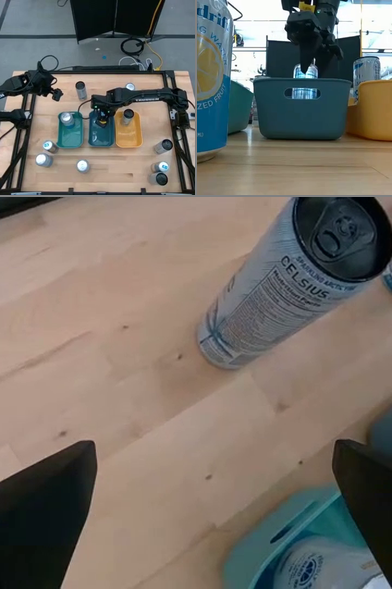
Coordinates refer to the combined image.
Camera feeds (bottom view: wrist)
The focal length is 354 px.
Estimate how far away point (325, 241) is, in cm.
16.3
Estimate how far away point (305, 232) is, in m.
0.162
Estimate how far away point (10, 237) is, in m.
0.281
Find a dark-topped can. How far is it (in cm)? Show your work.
Position in the image: (292, 280)
Opposite edges: (263, 236), (316, 318)
Apparent span = sqrt((316 - 263)^2 + (318 - 236)^2) = 98 px
Actual span: about 5.2 cm
Distance = focal length * actual span / apparent span = 354 * 5.2 / 98 = 18.8 cm
